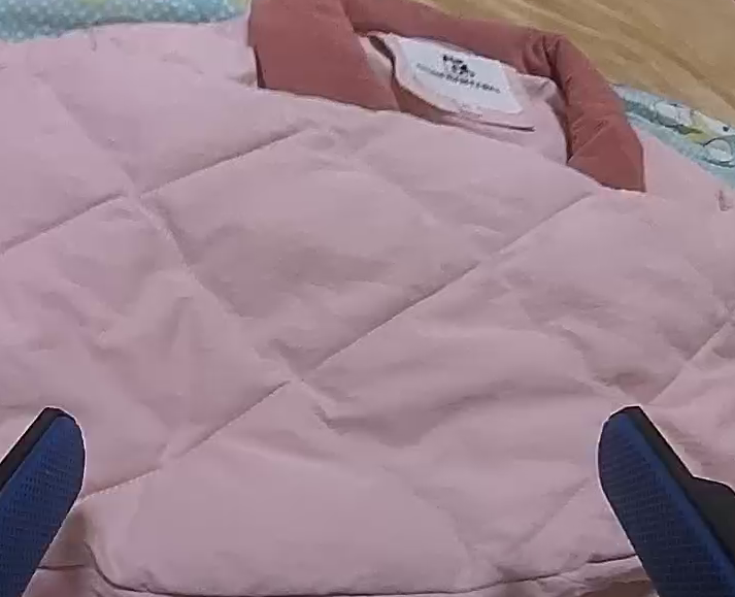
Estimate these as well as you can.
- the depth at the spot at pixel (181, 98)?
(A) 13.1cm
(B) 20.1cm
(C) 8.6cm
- (B)
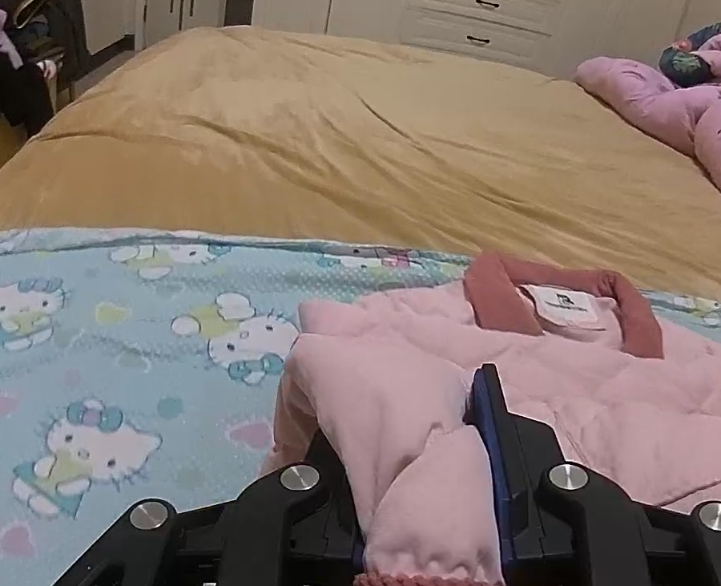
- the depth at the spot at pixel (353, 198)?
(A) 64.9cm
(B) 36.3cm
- (A)
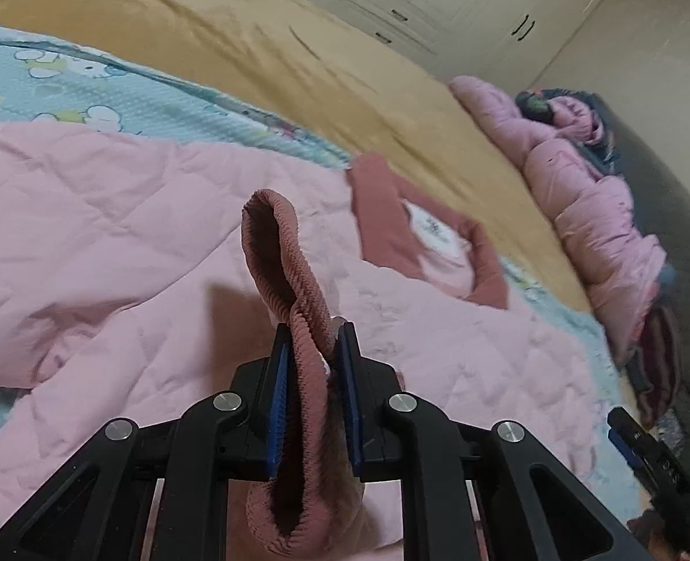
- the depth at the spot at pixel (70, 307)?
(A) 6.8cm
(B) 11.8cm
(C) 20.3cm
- (B)
